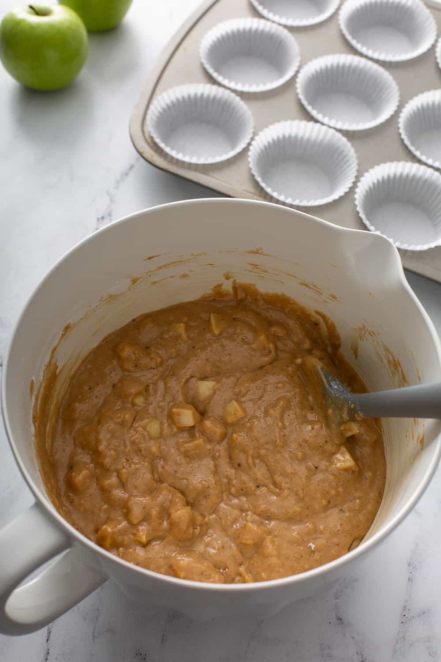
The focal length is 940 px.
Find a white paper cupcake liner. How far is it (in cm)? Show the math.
Location: (302, 162)
Endpoints: (249, 153), (356, 173)
Apparent size = sqrt((356 - 249)**2 + (173 - 153)**2) = 109 px
Actual size ~ 6.9 cm
Distance = focal length * actual size / apparent size = 940 * 6.9 / 109 = 59.5 cm
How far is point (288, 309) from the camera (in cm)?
50.4
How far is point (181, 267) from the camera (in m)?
0.481
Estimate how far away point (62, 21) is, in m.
0.583
